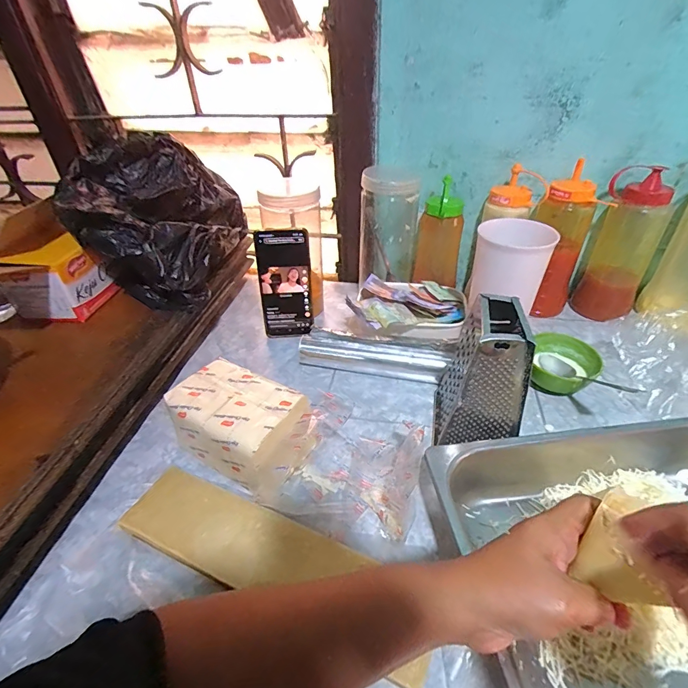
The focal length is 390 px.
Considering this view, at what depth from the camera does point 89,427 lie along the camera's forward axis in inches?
15.07

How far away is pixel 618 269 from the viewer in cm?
61.0

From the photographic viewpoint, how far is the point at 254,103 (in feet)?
2.171

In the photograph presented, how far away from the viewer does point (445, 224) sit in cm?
60.8

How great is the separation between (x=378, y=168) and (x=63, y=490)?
0.588 metres

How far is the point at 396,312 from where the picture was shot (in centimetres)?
57.0

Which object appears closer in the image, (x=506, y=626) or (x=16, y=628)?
(x=506, y=626)

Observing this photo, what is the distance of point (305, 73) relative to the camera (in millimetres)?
634

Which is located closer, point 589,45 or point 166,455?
point 166,455

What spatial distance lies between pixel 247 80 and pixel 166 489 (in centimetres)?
63.5

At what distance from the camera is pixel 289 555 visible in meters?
0.341

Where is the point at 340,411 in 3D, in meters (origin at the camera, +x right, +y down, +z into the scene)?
(-0.004, 0.085, 0.488)

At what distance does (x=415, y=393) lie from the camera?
51.9 cm

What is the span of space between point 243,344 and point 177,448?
200mm

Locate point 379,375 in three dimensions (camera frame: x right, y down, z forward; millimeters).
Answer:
(50, 45, 547)

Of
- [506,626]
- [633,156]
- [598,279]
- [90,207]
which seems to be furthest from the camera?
[598,279]

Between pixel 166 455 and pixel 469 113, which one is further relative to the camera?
pixel 469 113

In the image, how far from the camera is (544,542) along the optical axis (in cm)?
23.9

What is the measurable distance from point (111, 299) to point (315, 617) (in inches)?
19.97

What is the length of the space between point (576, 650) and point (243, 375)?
38.4 centimetres

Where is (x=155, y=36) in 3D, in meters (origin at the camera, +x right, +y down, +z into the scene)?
(-0.302, -0.492, 0.620)

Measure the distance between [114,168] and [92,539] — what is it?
19.16 inches

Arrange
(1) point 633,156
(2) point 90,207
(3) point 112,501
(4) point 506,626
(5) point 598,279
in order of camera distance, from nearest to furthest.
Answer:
1. (4) point 506,626
2. (3) point 112,501
3. (2) point 90,207
4. (1) point 633,156
5. (5) point 598,279
